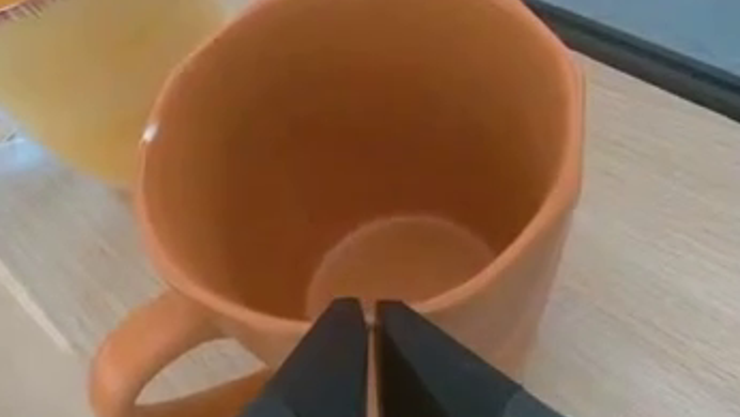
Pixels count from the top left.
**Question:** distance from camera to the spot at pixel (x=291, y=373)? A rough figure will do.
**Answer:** 8 centimeters.

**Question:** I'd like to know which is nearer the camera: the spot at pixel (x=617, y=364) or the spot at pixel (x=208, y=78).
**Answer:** The spot at pixel (x=208, y=78).

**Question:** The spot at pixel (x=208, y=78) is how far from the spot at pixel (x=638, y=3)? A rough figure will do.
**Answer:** 154 centimeters.

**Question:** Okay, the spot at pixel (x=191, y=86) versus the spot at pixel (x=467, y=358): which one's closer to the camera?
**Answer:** The spot at pixel (x=467, y=358).

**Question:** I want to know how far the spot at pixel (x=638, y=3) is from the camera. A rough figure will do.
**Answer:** 152 centimeters.

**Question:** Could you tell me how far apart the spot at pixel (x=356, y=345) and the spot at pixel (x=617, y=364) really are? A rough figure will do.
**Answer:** 14 centimeters.

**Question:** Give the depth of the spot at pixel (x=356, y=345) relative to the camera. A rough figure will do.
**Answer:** 9 centimeters.

